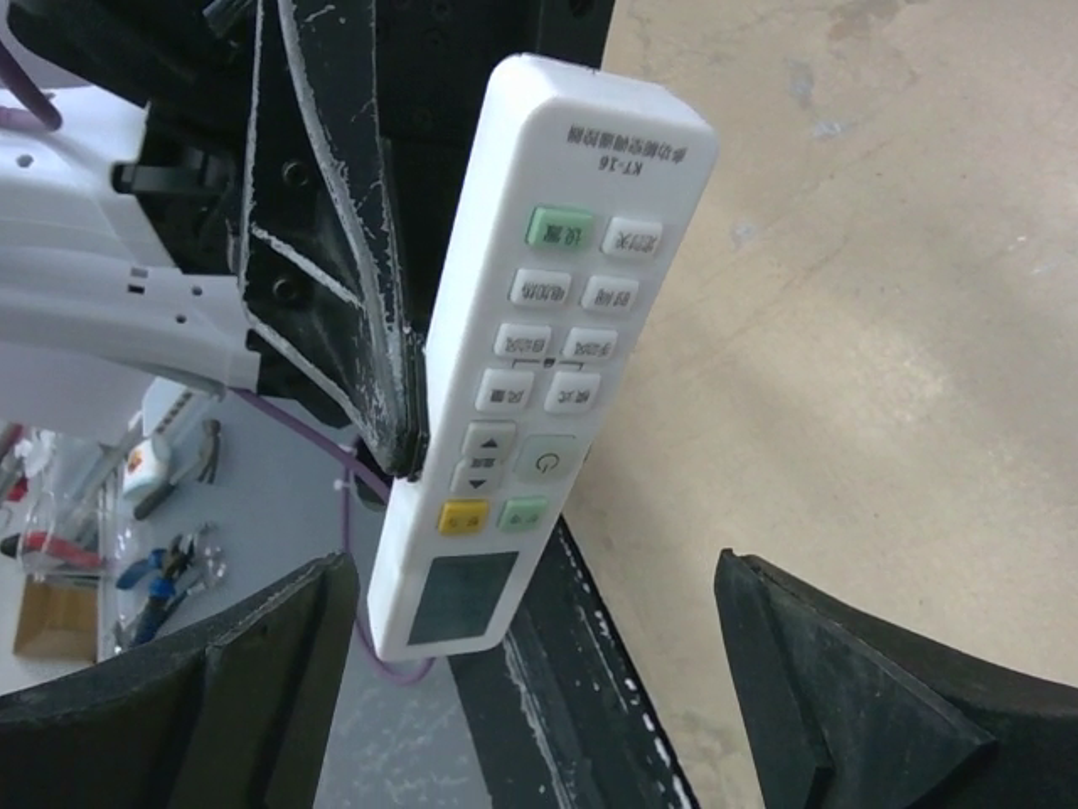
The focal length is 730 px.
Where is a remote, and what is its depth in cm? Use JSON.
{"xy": [593, 147], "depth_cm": 10.9}
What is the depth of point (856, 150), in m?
0.38
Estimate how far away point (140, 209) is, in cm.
28.7
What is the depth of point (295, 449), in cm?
63.9
